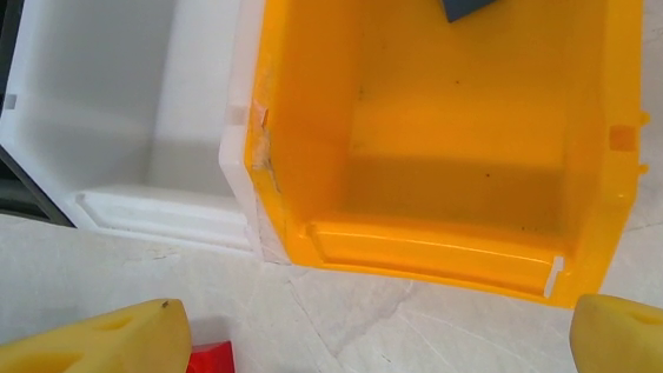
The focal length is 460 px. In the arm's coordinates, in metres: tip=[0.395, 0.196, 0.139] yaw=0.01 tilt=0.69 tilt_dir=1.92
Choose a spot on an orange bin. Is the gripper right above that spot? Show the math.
Orange bin: at (448, 252)
Spot straight below the gripper: (440, 279)
Error right in the picture ≈ 0.004 m
Error up in the picture ≈ 0.010 m
Picture right, in the arm's axes = (cos(yaw), sin(yaw)) = (cos(0.01), sin(0.01)) = (1.000, 0.010)
Picture up, in the arm's axes = (-sin(yaw), cos(yaw)) = (-0.010, 1.000)
Move = error right × picture right + error up × picture up = 0.004 × (1.000, 0.010) + 0.010 × (-0.010, 1.000) = (0.004, 0.010) m
Goal = tip + move = (0.395, 0.196) + (0.004, 0.010) = (0.399, 0.206) m
Length of the move = √(0.004² + 0.010²) = 0.011 m
Lined up (within 0.02 m)? 0.011 < 0.02, so yes
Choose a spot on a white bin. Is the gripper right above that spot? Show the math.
White bin: at (118, 205)
Spot straight below the gripper: (440, 279)
Error right in the picture ≈ -0.148 m
Error up in the picture ≈ 0.031 m
Picture right, in the arm's axes = (cos(yaw), sin(yaw)) = (cos(0.01), sin(0.01)) = (1.000, 0.010)
Picture up, in the arm's axes = (-sin(yaw), cos(yaw)) = (-0.010, 1.000)
Move = error right × picture right + error up × picture up = -0.148 × (1.000, 0.010) + 0.031 × (-0.010, 1.000) = (-0.148, 0.030) m
Goal = tip + move = (0.395, 0.196) + (-0.148, 0.030) = (0.247, 0.226) m
Length of the move = √((-0.148)² + 0.030²) = 0.151 m
Lined up (within 0.02 m)? 0.151 ≥ 0.02, so no
